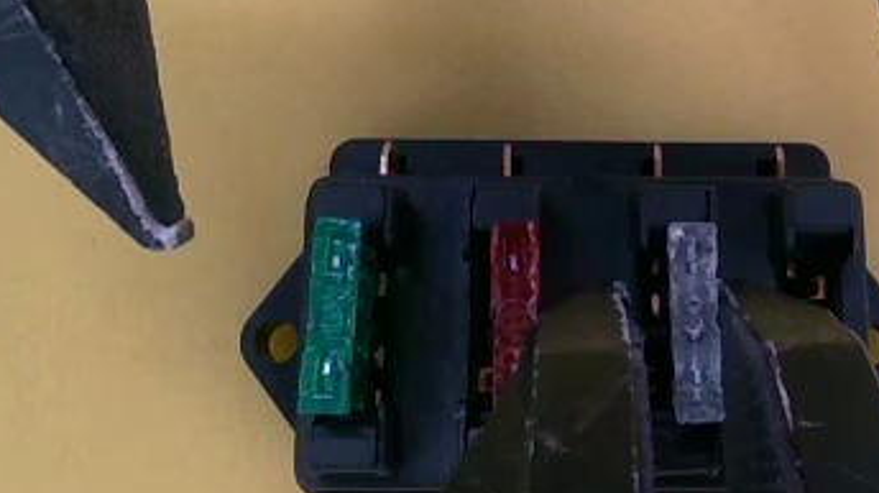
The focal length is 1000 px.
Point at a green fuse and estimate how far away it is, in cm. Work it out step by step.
Location: (341, 310)
Edge pixels: (332, 416), (347, 217)
Size in the image = √((347 - 332)² + (416 - 217)²) = 200 px
Physical size ≈ 2.3 cm
Depth = focal length × physical size / size in the image = 1000 × 2.3 / 200 = 11.5 cm
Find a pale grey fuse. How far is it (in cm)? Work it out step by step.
Location: (691, 323)
Edge pixels: (690, 222), (698, 421)
Size in the image = √((698 - 690)² + (421 - 222)²) = 199 px
Physical size ≈ 2.3 cm
Depth = focal length × physical size / size in the image = 1000 × 2.3 / 199 = 11.6 cm
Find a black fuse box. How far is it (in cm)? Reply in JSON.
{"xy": [601, 233], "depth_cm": 12.4}
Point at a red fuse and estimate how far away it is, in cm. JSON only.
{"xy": [512, 295], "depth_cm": 11.9}
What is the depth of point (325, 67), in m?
0.14
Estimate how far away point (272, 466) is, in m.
0.12
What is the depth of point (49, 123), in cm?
8.2
